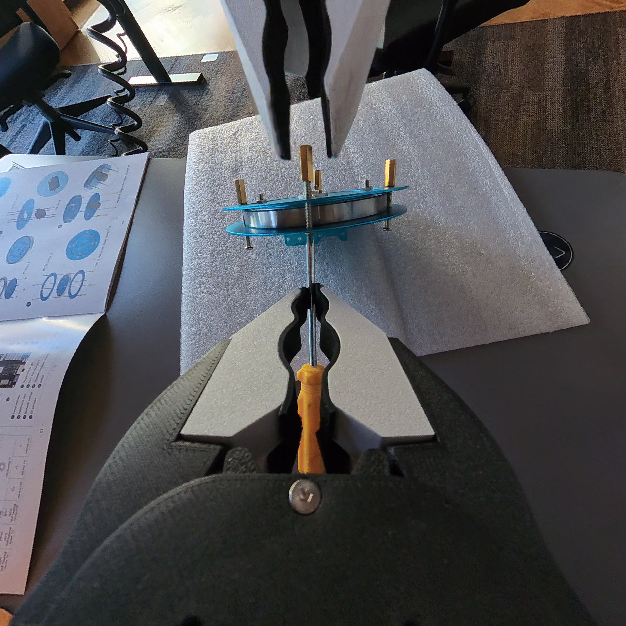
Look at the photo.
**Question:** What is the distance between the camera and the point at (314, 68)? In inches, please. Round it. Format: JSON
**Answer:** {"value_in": 21}

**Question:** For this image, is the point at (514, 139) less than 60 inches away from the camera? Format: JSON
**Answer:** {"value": true}

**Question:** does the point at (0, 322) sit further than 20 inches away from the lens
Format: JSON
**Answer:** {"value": false}

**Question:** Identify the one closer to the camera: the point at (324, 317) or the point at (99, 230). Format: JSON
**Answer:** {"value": "point at (324, 317)"}

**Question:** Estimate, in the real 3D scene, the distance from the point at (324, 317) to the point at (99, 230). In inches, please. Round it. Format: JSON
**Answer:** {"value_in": 12}

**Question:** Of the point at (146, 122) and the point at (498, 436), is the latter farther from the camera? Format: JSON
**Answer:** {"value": false}

